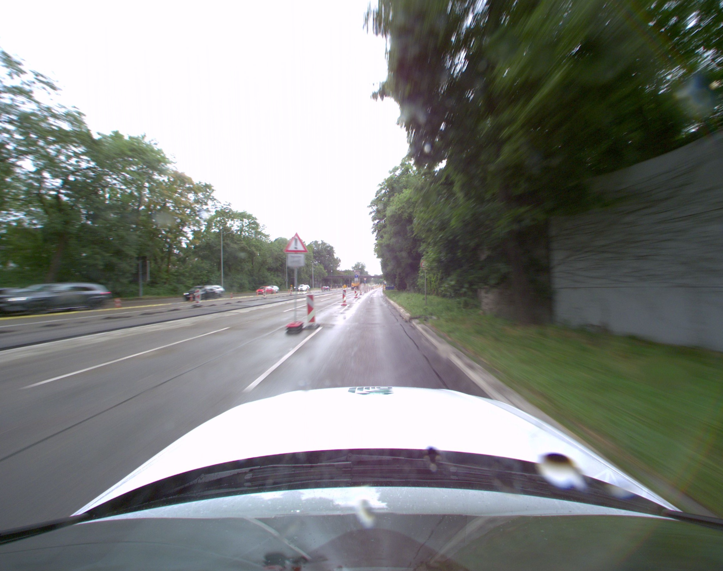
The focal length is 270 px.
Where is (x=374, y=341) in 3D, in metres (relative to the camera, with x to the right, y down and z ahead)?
(0.21, 1.53, 7.30)

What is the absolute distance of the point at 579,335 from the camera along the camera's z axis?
5696mm

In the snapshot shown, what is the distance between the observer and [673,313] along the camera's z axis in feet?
20.1

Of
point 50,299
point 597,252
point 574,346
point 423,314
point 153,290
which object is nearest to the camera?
point 574,346

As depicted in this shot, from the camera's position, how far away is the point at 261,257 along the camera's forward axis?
197 ft

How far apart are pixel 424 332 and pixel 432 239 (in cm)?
278

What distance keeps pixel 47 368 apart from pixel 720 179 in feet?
43.3

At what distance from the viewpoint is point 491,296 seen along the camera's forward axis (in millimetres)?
9969

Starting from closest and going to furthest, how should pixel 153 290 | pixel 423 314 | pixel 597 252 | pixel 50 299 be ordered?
pixel 597 252
pixel 423 314
pixel 50 299
pixel 153 290

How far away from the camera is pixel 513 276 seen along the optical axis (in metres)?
7.51

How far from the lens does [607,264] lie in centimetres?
726

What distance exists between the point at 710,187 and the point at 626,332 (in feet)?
11.6

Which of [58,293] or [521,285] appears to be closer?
[521,285]

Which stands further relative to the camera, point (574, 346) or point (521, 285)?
point (521, 285)

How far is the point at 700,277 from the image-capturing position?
563 centimetres

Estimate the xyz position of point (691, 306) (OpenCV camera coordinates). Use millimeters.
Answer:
(6977, 484, 5810)

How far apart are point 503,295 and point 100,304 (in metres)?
23.4

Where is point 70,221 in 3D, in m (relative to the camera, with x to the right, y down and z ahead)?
(-25.24, -5.24, 23.09)

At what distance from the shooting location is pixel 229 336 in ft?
27.3

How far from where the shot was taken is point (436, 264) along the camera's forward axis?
8.34 meters

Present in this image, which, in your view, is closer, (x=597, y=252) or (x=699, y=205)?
(x=699, y=205)

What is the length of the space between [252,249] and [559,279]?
46.9 metres

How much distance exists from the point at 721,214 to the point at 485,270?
4263 millimetres
